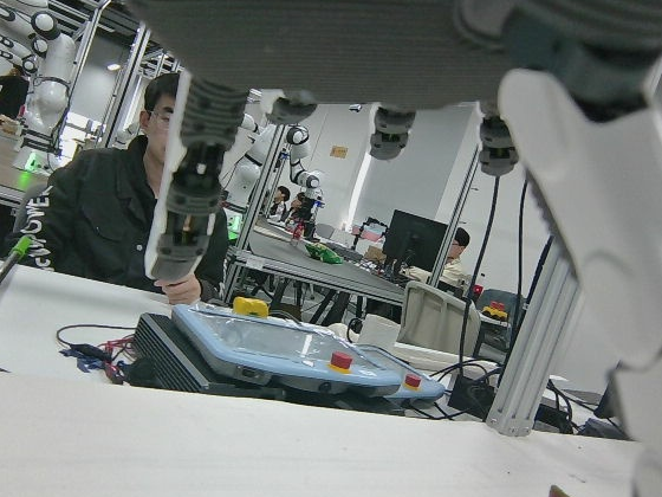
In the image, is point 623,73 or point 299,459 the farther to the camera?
point 299,459

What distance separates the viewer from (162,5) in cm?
8.6

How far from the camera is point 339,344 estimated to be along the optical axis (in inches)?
33.73

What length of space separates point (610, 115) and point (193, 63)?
6.9 centimetres

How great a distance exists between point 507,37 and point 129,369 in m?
0.721

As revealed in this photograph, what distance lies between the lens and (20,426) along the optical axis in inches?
15.57

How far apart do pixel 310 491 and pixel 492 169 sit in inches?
13.04

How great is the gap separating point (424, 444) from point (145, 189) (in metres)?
1.091

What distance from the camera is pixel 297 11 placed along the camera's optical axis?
0.084 meters

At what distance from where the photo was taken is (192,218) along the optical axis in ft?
0.549

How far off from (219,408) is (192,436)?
69 millimetres

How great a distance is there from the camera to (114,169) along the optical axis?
1434mm

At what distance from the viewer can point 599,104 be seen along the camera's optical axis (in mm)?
74

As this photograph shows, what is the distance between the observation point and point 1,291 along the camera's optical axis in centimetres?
89.9

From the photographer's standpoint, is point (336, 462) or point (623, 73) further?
point (336, 462)

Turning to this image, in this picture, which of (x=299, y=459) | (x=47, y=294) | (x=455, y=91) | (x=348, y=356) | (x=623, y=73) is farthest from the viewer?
(x=47, y=294)

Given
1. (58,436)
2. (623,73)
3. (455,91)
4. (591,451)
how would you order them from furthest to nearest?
(591,451), (58,436), (455,91), (623,73)

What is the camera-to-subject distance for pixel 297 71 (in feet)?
0.322

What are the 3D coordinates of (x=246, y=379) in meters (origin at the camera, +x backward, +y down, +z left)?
(-0.660, 0.156, 0.101)

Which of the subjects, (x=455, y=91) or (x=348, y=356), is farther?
(x=348, y=356)

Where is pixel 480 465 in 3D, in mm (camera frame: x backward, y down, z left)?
(-625, 247, -170)

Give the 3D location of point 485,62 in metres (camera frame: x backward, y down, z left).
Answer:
(-0.093, -0.032, -0.027)
